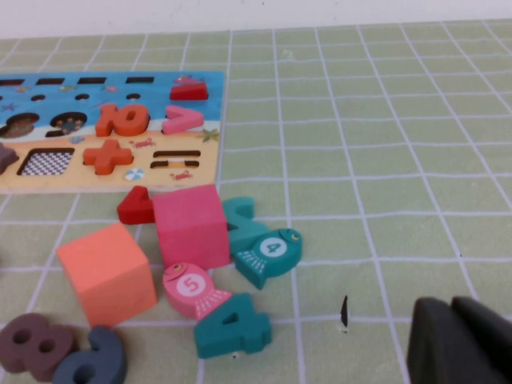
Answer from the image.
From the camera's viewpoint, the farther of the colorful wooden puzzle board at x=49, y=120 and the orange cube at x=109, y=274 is the colorful wooden puzzle board.
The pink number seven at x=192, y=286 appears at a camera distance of 26 centimetres.
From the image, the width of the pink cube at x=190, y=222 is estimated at 4 centimetres.
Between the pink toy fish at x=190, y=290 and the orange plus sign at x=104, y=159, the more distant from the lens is the orange plus sign.
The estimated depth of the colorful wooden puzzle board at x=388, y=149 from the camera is 38 centimetres.
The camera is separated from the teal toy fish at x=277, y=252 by 28 centimetres.
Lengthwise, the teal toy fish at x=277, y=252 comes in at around 4 centimetres.
